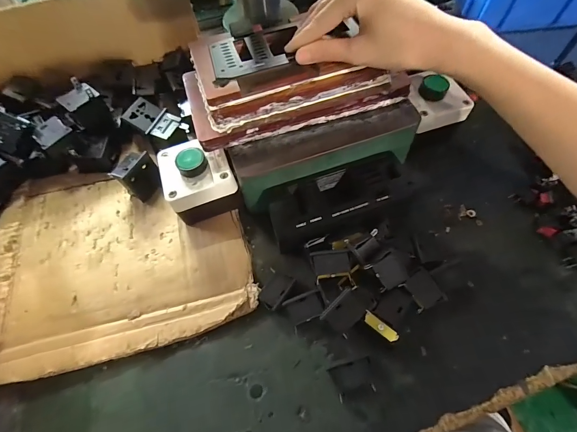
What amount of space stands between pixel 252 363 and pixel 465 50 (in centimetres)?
29.9

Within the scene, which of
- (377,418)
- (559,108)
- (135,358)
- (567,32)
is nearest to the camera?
(559,108)

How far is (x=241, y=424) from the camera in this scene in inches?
10.05

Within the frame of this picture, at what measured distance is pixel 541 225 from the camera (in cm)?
31.3

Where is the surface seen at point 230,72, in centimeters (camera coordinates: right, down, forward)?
(-5.2, -12.8, 28.3)

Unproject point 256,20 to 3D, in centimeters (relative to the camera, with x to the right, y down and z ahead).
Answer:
(-4.0, -24.8, 40.0)

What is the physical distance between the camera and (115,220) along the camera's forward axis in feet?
1.143

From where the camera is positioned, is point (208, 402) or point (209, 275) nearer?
point (208, 402)

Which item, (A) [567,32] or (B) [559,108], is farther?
(A) [567,32]

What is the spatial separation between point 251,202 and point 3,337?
25.9cm

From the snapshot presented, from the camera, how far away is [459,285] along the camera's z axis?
0.972 feet

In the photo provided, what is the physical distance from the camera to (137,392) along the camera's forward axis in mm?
270

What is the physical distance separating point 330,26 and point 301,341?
0.269m

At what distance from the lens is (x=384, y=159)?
0.330m

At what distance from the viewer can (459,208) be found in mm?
340

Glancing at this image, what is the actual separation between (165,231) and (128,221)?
4.5 centimetres

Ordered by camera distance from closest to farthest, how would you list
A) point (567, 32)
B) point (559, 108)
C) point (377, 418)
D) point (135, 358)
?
point (559, 108), point (377, 418), point (135, 358), point (567, 32)

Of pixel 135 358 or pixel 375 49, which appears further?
pixel 135 358

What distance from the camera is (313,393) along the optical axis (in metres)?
0.263

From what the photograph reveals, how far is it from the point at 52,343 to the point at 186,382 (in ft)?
0.414

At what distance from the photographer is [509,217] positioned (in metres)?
0.324

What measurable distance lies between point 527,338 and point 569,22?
304 millimetres

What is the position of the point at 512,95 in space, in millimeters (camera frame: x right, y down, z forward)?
(162, -87, 229)
